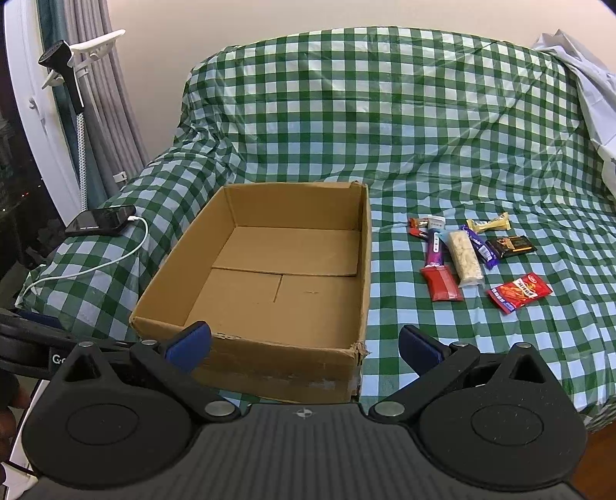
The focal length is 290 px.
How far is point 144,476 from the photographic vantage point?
3.2 cm

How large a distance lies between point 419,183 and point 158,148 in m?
0.976

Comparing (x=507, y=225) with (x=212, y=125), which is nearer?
(x=507, y=225)

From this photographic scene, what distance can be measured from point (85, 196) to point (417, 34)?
3.408ft

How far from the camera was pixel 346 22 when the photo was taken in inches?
24.83

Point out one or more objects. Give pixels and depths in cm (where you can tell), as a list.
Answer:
- purple bar (435, 248): 49.5 cm
- purple wrapper (481, 246): 47.1 cm
- garment steamer (73, 84)
- red sachet (519, 292): 38.8 cm
- dark brown bar (510, 246): 45.4 cm
- red packet (442, 284): 43.4 cm

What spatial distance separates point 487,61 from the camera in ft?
1.680

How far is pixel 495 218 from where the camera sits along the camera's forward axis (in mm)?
513

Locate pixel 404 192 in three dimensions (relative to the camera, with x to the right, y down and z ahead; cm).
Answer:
(23.8, -15.3, 64.7)

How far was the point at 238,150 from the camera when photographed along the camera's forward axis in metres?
0.728

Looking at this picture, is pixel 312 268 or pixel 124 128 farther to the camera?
pixel 124 128

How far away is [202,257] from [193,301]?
3.09 inches

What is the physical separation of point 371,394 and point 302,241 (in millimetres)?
303

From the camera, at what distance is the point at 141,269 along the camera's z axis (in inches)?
17.03

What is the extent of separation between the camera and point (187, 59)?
0.754m

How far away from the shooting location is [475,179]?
24.08 inches

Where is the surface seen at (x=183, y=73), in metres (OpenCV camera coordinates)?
(-0.421, -0.639, 0.790)
